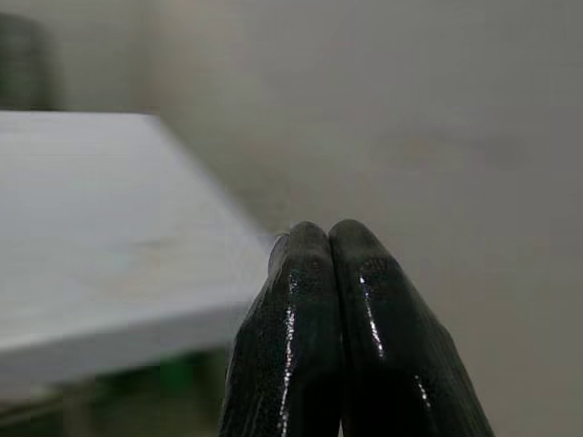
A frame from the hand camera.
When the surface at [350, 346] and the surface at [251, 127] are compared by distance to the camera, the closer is the surface at [350, 346].
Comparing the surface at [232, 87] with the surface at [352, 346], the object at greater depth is the surface at [232, 87].
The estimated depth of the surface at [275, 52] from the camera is 86.6 centimeters.
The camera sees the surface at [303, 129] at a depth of 81.8 centimeters.
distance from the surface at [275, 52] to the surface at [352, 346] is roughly 88.5 centimeters
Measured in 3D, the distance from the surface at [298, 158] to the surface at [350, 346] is 78.5 centimeters.
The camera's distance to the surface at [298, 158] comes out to 83.6 centimeters.
